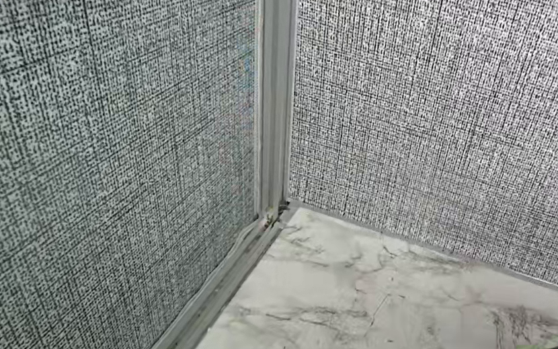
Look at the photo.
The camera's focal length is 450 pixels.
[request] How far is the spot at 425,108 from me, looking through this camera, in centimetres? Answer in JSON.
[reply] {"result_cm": 61.2}
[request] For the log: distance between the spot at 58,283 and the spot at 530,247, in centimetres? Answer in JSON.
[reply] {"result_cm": 59.6}
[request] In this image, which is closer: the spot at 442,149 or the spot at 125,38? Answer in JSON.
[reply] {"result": "spot at 125,38"}
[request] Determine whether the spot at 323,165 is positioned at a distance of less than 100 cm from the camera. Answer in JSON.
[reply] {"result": true}
